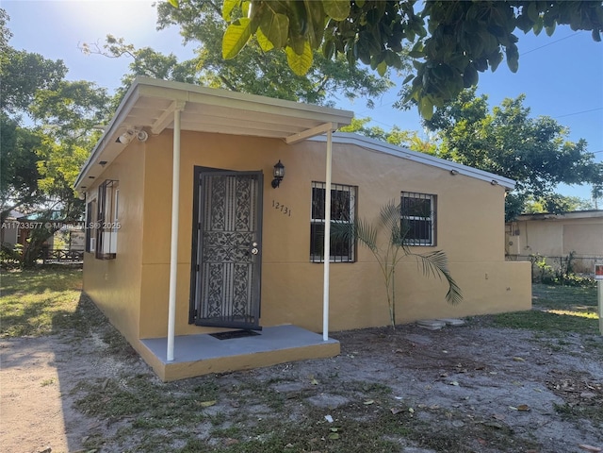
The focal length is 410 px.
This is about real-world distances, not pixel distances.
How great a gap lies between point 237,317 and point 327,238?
164 cm

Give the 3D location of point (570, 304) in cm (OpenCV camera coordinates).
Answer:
(665, 192, 1003)

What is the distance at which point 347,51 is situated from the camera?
287 cm

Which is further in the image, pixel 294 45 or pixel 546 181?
pixel 546 181

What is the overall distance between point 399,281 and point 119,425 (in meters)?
5.14

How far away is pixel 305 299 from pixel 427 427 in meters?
3.22

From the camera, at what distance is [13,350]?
531cm

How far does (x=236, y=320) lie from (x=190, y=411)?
213 cm

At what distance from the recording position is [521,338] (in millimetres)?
6426

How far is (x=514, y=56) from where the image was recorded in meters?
2.65

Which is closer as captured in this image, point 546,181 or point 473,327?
point 473,327

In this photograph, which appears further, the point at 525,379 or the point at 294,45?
the point at 525,379

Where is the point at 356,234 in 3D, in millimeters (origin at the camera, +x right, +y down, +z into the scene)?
(884, 128, 6504)

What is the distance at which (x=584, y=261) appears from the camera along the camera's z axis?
52.1ft

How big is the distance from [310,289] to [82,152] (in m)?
14.2

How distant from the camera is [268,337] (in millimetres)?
5191

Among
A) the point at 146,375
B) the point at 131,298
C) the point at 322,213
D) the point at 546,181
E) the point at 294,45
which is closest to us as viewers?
the point at 294,45

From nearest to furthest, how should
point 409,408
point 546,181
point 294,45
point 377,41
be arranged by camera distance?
point 294,45 → point 377,41 → point 409,408 → point 546,181

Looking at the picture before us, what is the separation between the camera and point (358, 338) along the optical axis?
6.10 m

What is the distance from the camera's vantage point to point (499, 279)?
863 cm

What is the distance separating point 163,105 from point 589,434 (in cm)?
488

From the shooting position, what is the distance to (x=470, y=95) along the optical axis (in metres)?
16.6

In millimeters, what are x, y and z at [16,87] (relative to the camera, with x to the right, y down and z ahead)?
(-12405, -6049, 17656)
